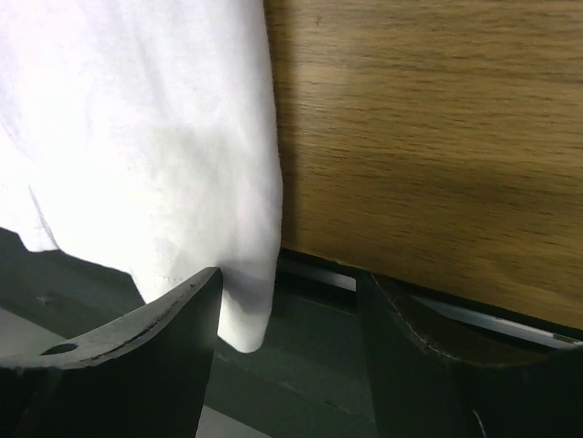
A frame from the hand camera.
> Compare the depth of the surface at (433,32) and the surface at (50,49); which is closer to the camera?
the surface at (433,32)
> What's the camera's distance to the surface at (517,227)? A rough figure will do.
~10 cm
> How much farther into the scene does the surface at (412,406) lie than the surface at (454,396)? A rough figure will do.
~2 cm
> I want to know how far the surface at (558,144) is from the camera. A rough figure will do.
~8 cm
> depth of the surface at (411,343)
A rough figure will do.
~8 cm
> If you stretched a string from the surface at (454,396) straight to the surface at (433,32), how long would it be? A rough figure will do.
~7 cm
